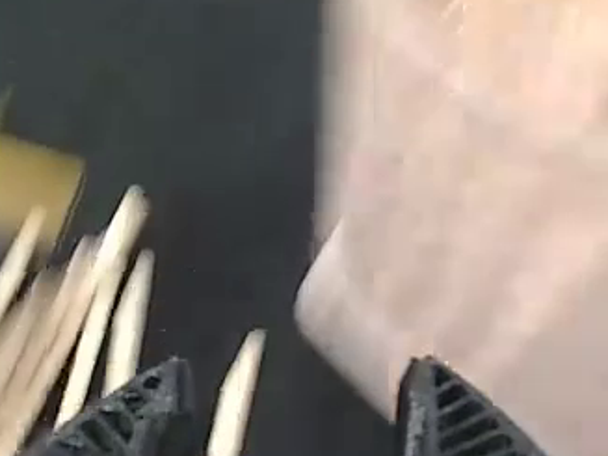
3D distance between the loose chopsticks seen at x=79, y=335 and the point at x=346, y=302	8.5 centimetres
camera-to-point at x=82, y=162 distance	28.4 centimetres
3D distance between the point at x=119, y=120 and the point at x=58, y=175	2.9 centimetres
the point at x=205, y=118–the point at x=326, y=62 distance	5.0 centimetres
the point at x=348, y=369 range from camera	25.9 centimetres
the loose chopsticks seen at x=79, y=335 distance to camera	26.1 centimetres
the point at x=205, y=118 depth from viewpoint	29.4 centimetres
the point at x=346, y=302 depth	25.4 centimetres
